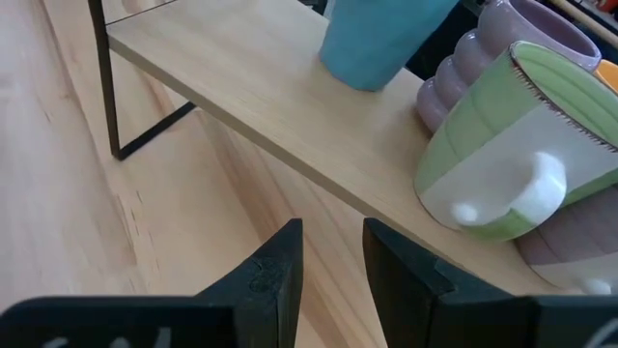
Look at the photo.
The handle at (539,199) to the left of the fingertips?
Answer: no
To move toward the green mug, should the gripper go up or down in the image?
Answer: up
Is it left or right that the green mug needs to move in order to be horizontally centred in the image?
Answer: left
